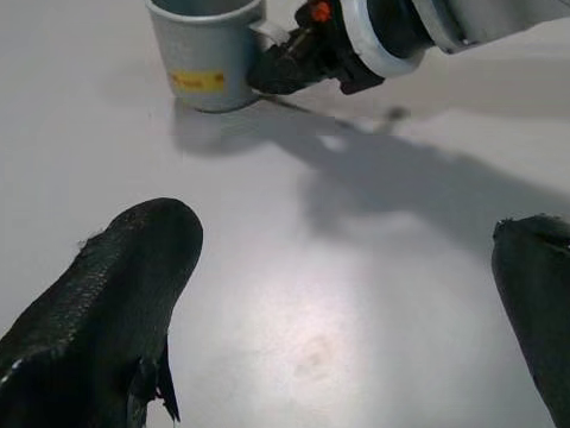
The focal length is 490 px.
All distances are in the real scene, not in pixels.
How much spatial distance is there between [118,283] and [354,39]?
0.664 feet

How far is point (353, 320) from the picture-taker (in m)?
0.24

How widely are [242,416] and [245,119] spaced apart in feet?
0.67

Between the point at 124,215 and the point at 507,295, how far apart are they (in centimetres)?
7.4

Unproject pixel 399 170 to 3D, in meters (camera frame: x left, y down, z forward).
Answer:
(-0.072, -0.027, 0.299)

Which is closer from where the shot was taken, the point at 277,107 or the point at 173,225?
the point at 173,225

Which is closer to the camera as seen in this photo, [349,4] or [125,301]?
[125,301]

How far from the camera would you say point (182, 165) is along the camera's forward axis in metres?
0.32

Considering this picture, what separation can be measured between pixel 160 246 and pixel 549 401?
0.231 ft

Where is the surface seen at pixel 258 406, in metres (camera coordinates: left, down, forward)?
(0.012, 0.087, 0.222)

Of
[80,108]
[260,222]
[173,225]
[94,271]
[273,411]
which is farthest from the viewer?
[80,108]

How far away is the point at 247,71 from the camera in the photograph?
0.33m

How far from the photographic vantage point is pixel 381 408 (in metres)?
0.21

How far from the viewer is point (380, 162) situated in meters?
0.31

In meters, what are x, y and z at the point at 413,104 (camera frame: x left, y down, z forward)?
(-0.091, -0.078, 0.334)

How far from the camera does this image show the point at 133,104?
375 millimetres

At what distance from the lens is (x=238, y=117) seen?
13.73 inches

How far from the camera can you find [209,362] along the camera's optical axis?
0.24m

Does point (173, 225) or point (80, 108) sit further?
point (80, 108)

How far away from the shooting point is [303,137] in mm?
327

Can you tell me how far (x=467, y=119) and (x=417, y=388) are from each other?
186 millimetres

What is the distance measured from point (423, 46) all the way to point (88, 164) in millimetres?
234

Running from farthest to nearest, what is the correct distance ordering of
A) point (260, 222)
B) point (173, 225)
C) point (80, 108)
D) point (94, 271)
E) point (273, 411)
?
point (80, 108)
point (260, 222)
point (273, 411)
point (173, 225)
point (94, 271)
